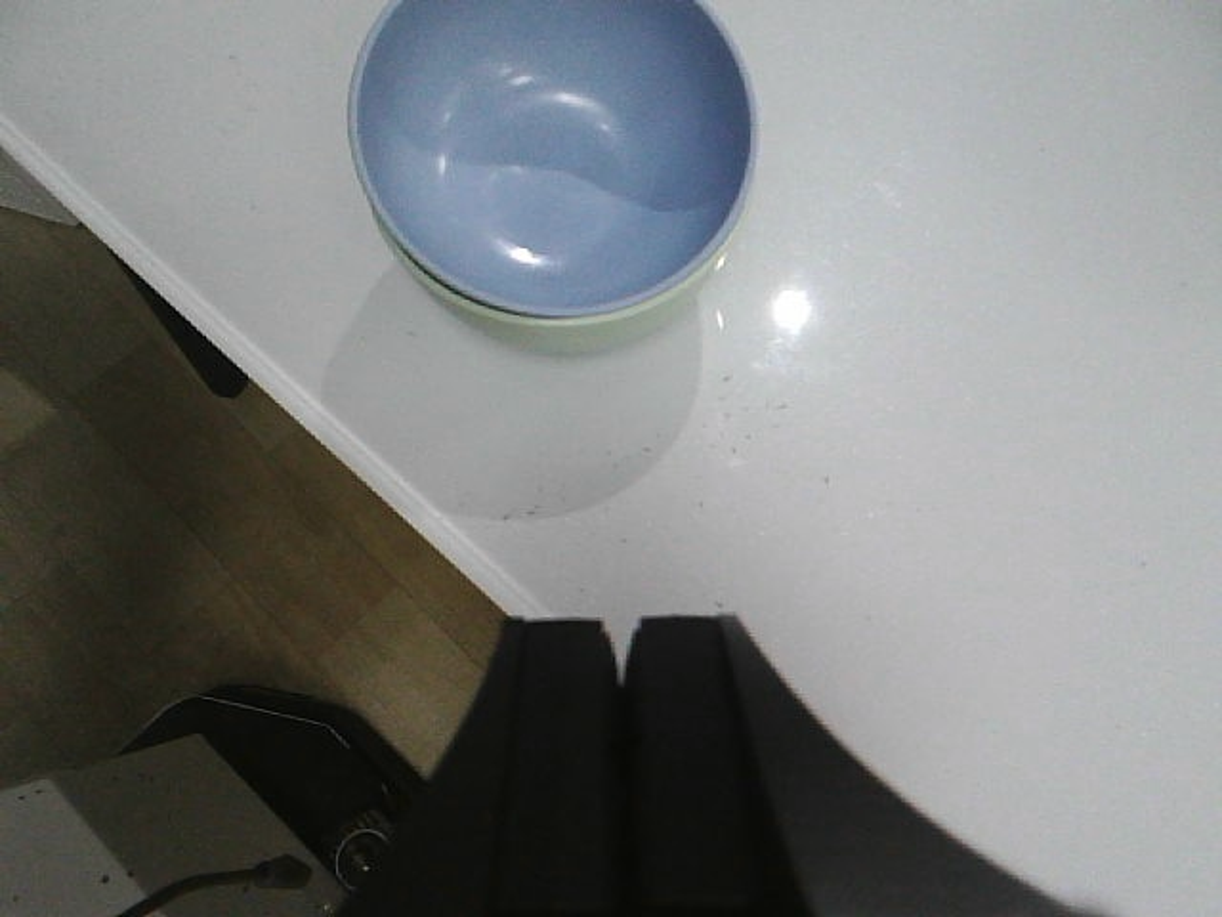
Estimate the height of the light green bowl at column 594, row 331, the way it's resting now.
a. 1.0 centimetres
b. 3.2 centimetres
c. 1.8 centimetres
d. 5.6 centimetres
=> d
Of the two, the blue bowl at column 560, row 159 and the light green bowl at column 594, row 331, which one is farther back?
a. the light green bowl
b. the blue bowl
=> b
